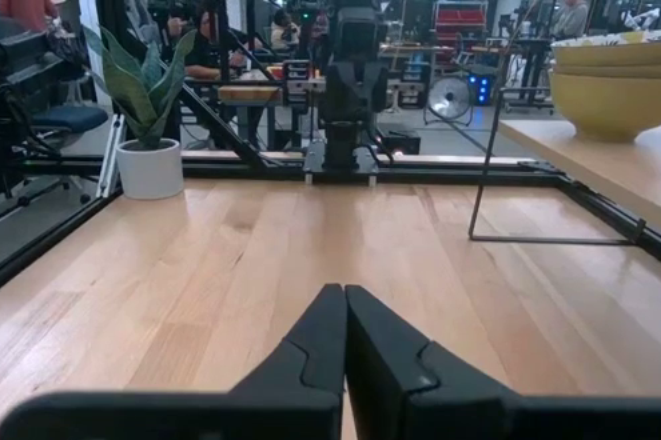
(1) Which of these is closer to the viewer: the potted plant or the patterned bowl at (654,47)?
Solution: Weighing the potted plant against the patterned bowl at (654,47) for camera distance, the nearer is the patterned bowl.
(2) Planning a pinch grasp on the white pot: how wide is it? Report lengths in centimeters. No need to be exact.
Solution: To fit around the white pot, the fingers should spread 9 cm.
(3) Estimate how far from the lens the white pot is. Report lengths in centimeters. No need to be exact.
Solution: The camera sees the white pot at a depth of 65 cm.
